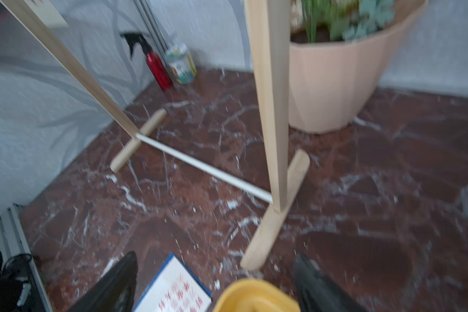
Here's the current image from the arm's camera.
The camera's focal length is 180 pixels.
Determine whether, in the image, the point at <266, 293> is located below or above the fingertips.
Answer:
below
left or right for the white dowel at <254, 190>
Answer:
right
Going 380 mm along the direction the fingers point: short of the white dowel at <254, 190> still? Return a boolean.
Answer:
false
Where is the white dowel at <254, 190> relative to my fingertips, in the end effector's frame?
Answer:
71 mm right, 109 mm down, 204 mm forward
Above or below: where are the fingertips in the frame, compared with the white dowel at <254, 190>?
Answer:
below
